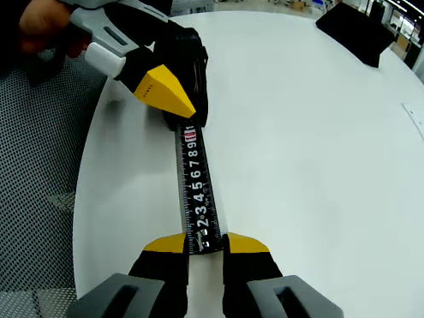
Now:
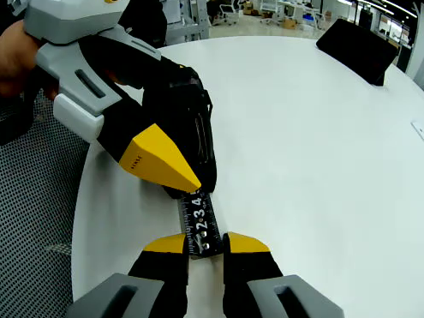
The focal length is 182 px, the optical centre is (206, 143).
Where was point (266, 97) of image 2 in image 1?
[260, 62]
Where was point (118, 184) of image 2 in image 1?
[125, 129]
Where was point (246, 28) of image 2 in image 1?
[253, 6]
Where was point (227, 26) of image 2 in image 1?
[234, 2]
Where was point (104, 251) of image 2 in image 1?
[108, 183]
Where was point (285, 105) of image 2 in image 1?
[276, 69]
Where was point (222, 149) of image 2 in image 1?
[216, 99]
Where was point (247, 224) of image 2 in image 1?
[233, 158]
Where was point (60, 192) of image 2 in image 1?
[69, 140]
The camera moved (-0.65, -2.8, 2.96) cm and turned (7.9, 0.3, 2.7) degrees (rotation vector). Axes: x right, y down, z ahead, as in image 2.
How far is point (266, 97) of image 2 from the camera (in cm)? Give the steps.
In image 1: (260, 62)
Lens distortion: too large to triangulate
Estimated depth ≈ 22.6 cm
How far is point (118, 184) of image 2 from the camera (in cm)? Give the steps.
In image 1: (125, 129)
Lens distortion: too large to triangulate
Estimated depth ≈ 15.9 cm
